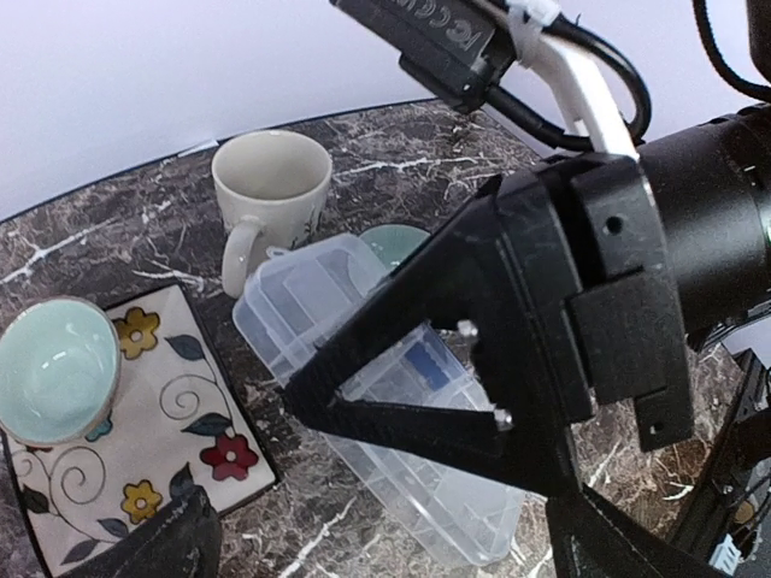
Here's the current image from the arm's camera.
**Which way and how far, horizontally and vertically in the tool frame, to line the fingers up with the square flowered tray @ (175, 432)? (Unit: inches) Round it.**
left by 6, down by 5

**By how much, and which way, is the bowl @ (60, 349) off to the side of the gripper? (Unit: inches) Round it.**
left by 10

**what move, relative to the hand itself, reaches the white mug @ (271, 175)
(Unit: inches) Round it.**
left by 4, up by 2, forward by 11

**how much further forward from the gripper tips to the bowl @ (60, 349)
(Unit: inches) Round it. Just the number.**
6

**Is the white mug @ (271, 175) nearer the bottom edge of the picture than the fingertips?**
no

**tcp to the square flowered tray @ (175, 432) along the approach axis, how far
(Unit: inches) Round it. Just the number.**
6

